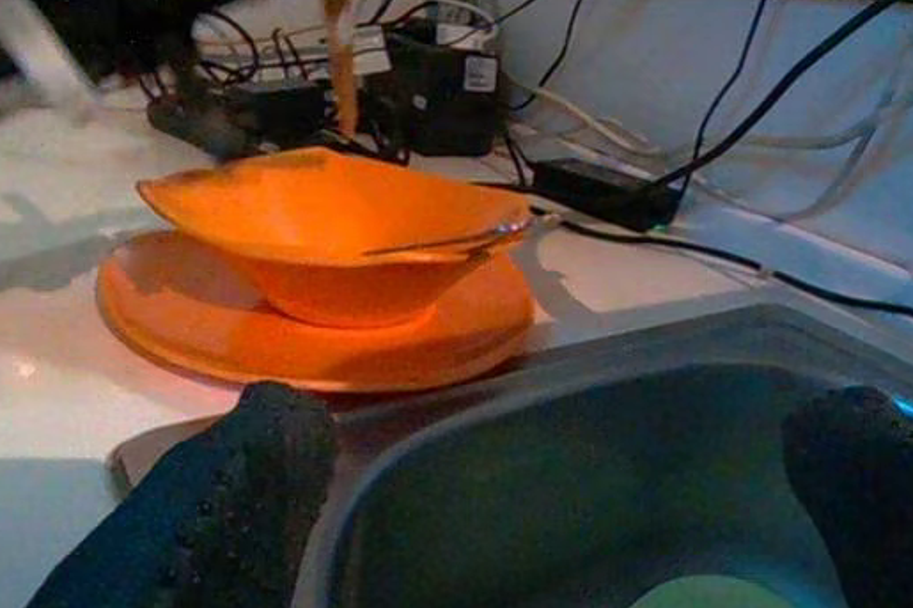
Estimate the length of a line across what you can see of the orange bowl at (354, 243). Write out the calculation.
Actual span: about 16.3 cm
Endpoints: (143, 196), (470, 270)
Apparent span = sqrt((470 - 143)^2 + (270 - 196)^2) = 335 px
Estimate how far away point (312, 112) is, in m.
0.618
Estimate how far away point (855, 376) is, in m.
0.402
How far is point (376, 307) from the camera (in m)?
0.348
